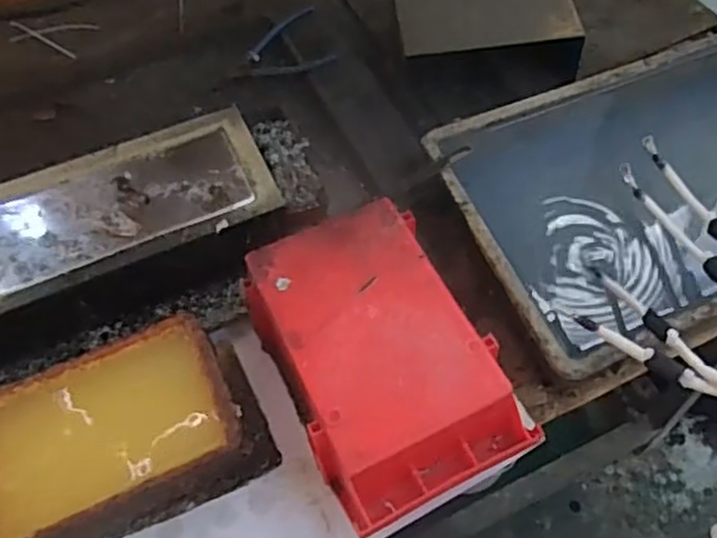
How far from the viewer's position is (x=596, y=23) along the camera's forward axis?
0.924 m

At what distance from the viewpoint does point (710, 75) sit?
816 millimetres

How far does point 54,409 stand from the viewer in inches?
23.65

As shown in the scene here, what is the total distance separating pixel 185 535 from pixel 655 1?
2.820 feet

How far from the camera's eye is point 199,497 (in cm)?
60.4

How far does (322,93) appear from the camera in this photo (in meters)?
0.831

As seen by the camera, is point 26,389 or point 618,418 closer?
point 26,389

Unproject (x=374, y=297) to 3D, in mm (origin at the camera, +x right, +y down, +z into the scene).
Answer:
(14, 22, 567)

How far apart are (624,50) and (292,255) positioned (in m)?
0.558

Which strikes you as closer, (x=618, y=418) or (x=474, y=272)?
(x=474, y=272)

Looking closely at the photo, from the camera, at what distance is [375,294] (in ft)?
1.865

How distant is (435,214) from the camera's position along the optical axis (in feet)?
2.450

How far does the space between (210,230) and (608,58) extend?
551mm

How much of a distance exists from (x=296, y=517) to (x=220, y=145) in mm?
347

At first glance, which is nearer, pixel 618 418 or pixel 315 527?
pixel 315 527

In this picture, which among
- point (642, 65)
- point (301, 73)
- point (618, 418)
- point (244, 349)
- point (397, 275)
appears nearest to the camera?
point (397, 275)

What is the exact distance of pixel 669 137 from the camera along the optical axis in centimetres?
83.5

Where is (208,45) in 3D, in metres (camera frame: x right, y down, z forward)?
(-0.183, -0.279, 0.906)

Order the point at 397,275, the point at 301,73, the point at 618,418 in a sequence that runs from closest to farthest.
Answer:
the point at 397,275, the point at 301,73, the point at 618,418

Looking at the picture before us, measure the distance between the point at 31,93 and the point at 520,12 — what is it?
1.914ft

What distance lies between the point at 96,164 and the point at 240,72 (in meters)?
0.243

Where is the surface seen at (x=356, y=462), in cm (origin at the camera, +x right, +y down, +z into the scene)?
(0.1, 13.3, 50.4)

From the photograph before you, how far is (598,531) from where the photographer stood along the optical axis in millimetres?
1310
